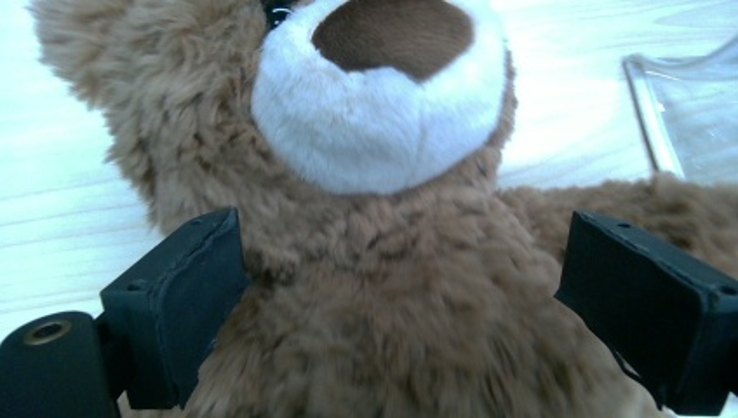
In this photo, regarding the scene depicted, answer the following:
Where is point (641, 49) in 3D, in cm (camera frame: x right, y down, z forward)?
(17.1, -10.0, 23.5)

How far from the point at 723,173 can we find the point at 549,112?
120 millimetres

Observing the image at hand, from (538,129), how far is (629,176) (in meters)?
0.062

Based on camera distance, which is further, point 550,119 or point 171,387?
point 550,119

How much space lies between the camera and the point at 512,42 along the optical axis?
0.220 m

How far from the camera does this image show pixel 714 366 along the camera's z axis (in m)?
0.061

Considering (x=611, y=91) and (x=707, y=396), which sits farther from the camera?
(x=611, y=91)

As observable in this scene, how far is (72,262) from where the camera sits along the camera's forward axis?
0.166 metres

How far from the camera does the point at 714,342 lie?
60mm

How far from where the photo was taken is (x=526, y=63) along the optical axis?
220mm

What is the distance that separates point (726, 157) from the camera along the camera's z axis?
0.233 meters

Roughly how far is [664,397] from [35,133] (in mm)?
241

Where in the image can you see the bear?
[392, 262]

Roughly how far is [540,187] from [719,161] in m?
0.125

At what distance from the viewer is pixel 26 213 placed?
0.166 meters

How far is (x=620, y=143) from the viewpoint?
0.222 metres

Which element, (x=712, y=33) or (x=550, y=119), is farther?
(x=712, y=33)

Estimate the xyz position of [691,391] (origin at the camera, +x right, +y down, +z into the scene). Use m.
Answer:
(0.054, 0.030, 0.063)
